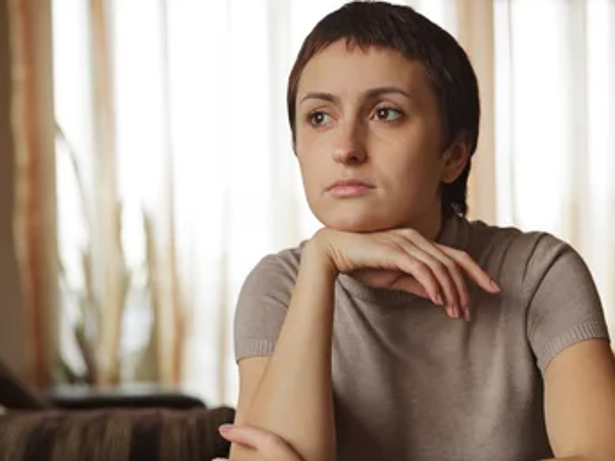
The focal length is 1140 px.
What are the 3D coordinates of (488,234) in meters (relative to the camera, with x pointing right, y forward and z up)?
(0.22, 1.40, 0.00)

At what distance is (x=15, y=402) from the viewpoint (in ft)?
7.68

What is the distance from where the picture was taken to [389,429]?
1.30 metres

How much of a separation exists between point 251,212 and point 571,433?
11.6ft

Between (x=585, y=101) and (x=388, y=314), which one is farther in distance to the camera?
(x=585, y=101)

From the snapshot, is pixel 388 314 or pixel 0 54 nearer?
pixel 388 314

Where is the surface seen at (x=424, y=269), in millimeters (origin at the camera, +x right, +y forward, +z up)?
(122, 1191, -41)

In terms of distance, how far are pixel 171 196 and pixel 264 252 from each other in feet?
1.43

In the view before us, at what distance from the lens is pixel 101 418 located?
153cm

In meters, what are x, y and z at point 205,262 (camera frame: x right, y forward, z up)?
(-0.41, 4.58, -0.13)

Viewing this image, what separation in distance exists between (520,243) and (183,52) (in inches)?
135

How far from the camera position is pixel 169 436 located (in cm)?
150

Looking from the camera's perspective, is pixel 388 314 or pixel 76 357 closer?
pixel 388 314

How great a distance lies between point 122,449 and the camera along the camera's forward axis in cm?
149

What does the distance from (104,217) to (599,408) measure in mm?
3551

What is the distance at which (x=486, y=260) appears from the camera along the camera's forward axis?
4.45ft

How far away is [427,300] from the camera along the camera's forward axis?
1331 millimetres

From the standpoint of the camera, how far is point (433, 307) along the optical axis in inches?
52.5

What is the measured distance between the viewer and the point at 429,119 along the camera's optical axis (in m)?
1.28

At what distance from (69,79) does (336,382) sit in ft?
11.4

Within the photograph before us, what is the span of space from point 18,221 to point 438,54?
345 centimetres
